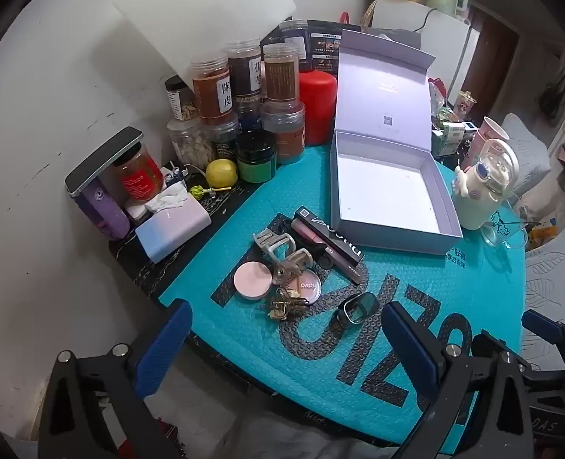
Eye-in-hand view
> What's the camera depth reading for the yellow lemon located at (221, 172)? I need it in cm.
It's roughly 37.5 centimeters from the lens.
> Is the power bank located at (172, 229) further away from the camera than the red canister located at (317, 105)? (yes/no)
no
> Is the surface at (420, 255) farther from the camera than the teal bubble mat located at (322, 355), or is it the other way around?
Looks like the surface at (420, 255).
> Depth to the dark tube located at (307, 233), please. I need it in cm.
Close to 33.0 centimeters.
